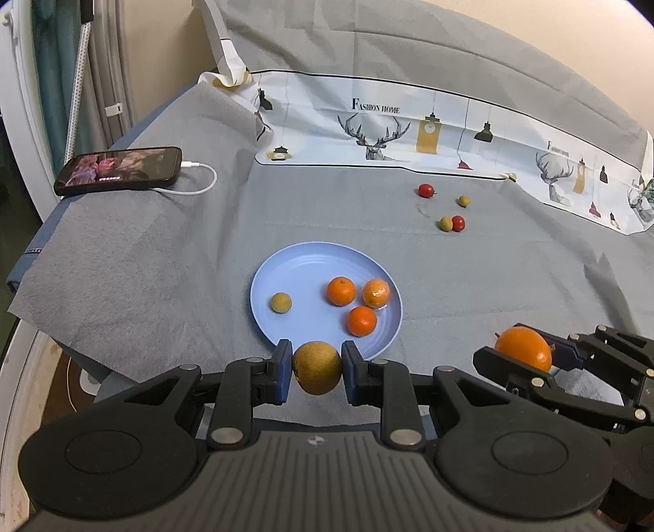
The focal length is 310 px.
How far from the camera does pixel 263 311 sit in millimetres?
372

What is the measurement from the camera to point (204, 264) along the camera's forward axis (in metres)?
0.35

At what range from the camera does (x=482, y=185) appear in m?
0.67

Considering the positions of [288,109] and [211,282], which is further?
[288,109]

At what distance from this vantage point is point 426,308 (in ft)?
1.40

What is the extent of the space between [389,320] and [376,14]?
0.69 meters

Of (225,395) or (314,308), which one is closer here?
(225,395)

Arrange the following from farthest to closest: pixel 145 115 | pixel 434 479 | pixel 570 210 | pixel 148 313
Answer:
pixel 145 115 > pixel 570 210 > pixel 148 313 > pixel 434 479

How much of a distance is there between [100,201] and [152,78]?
81.0 cm

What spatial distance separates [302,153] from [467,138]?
0.45 m

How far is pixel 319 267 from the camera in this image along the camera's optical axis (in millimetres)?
438

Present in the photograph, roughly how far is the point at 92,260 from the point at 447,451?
285 mm

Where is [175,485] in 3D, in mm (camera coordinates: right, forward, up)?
(-26, 41, -39)

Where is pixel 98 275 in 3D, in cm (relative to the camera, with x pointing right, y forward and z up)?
(-19.0, 21.3, -0.1)

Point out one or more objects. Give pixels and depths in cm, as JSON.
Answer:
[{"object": "grey cloth", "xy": [164, 245], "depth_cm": 28.2}, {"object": "phone", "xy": [119, 170], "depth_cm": 28.0}, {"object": "brownish-green fruit", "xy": [318, 367], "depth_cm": 12.4}, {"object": "pale blue plate", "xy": [286, 266], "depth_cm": 42.7}, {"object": "white sheet", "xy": [409, 122], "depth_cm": 69.0}]

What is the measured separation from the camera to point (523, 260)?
52.2cm

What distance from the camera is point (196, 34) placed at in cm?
64.5

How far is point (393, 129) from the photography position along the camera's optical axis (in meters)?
0.70
